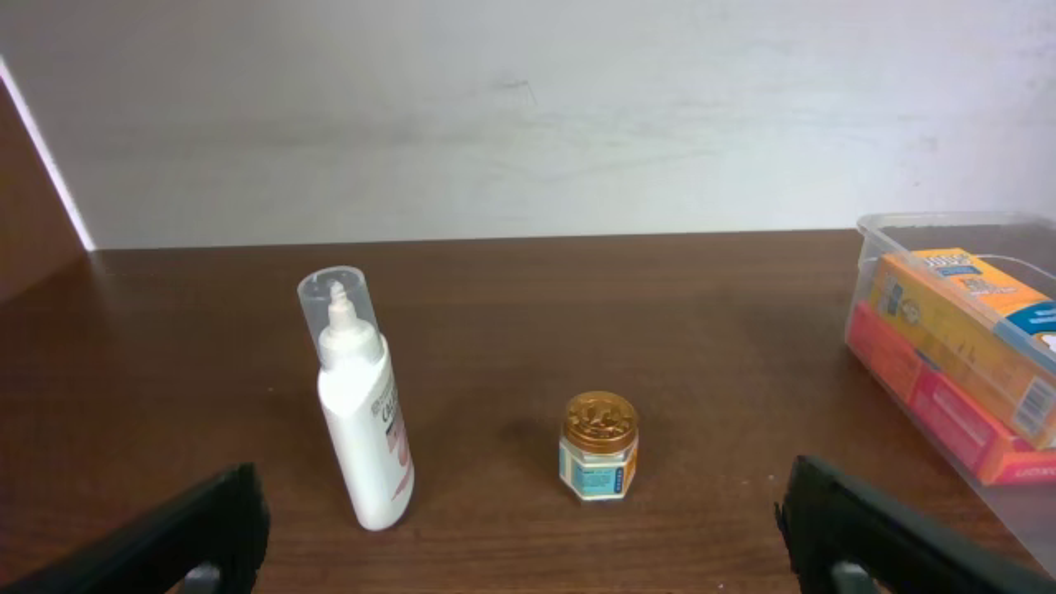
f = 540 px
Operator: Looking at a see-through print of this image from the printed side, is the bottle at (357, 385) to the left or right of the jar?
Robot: left
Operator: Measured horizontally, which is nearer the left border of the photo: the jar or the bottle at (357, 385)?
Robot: the bottle
